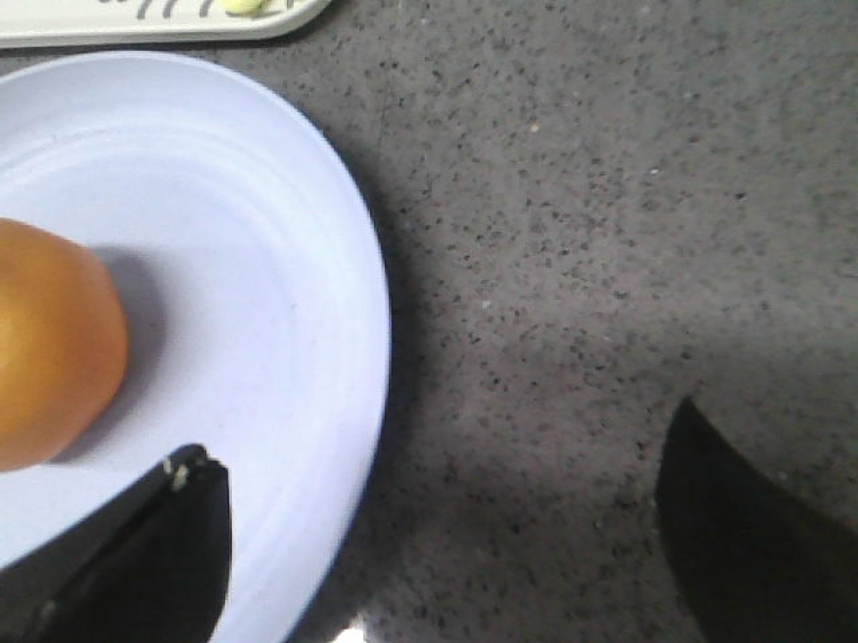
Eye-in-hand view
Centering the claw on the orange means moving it 4.0 inches left and 0.0 inches up.
